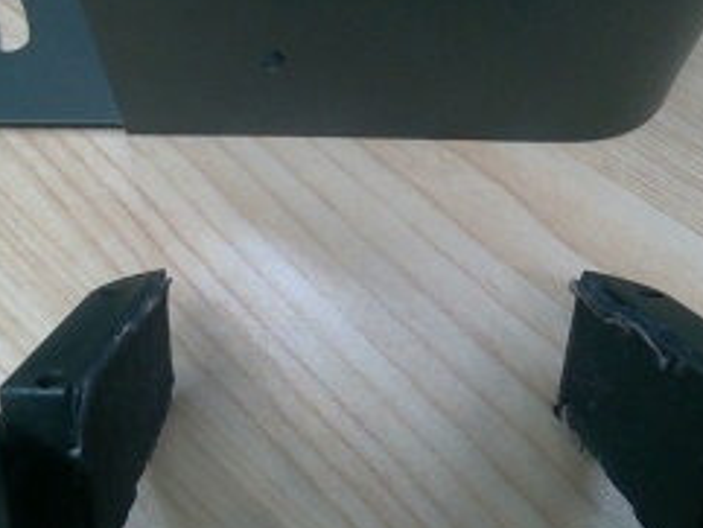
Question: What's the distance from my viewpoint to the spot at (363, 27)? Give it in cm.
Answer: Approximately 11.2 centimeters

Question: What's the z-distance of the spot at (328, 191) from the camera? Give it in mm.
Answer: Approximately 127 millimeters

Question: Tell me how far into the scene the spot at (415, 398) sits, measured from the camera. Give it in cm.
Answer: Approximately 10.6 centimeters

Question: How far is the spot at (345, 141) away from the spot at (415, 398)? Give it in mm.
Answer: Approximately 57 millimeters

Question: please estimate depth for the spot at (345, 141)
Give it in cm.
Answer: Approximately 13.4 centimeters

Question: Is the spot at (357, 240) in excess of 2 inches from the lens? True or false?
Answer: True

